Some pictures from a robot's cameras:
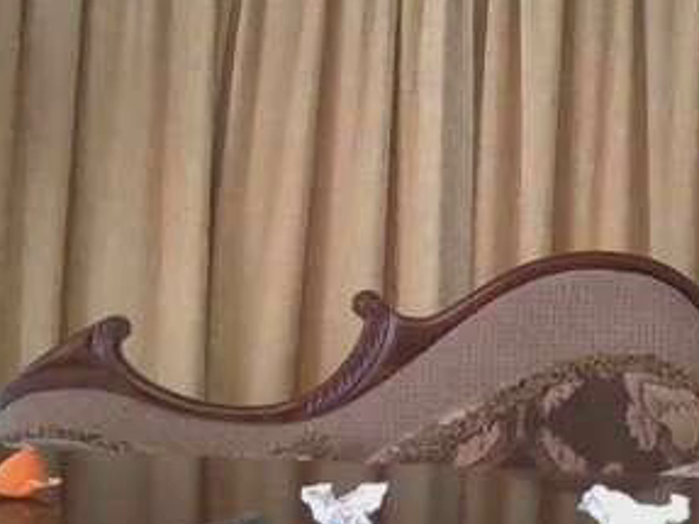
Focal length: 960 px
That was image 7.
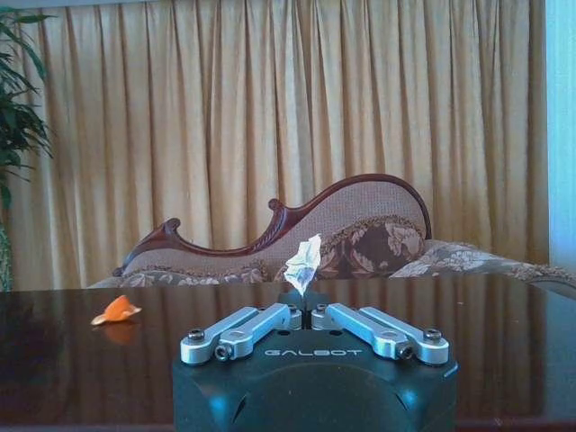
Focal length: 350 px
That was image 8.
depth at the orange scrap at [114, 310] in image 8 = 0.51 m
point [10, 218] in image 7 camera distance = 2.73 m
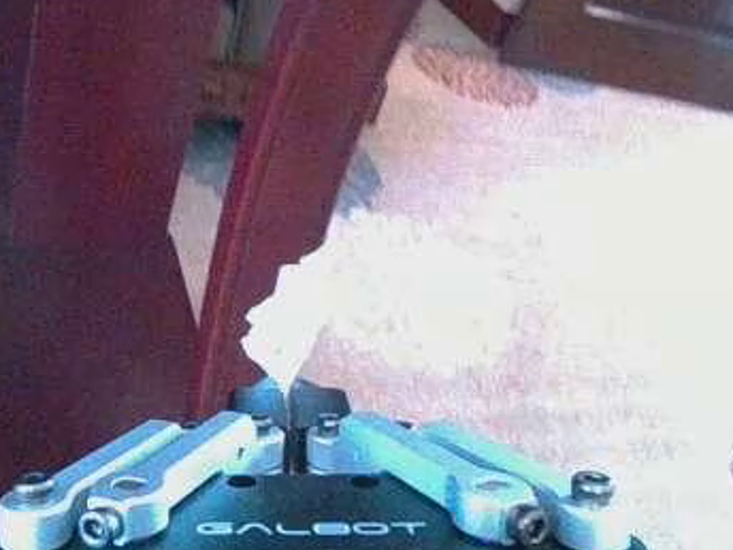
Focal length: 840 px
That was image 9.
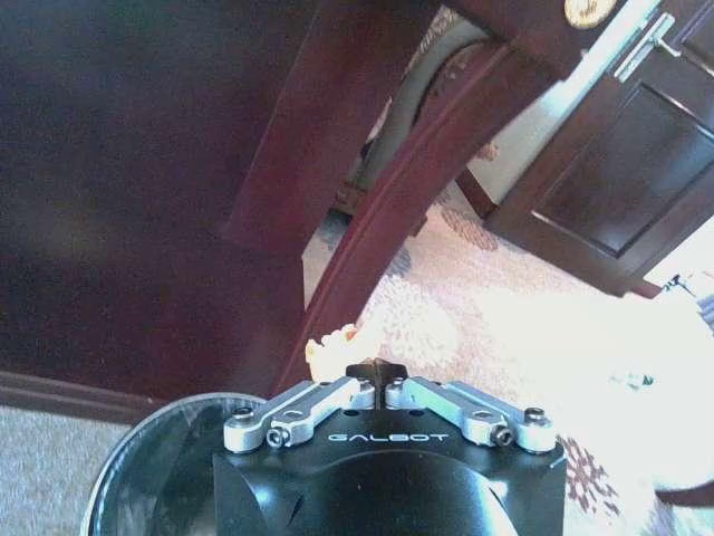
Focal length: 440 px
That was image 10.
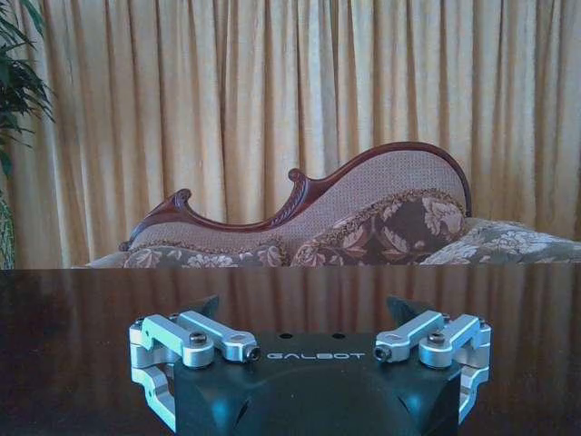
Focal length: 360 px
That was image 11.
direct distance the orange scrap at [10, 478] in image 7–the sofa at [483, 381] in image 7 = 1.37 m
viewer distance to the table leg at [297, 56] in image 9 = 0.46 m
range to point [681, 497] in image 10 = 1.12 m
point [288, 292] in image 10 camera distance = 0.90 m
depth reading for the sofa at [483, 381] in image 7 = 1.98 m
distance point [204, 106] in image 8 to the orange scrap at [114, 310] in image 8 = 2.10 m
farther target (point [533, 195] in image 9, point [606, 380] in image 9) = Point [533, 195] in image 9
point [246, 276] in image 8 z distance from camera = 1.68 m
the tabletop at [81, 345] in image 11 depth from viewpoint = 0.31 m
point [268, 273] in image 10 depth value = 0.91 m
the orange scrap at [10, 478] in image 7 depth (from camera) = 0.72 m
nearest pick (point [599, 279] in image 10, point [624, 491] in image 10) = Point [624, 491] in image 10
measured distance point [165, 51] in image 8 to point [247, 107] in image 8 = 0.69 m
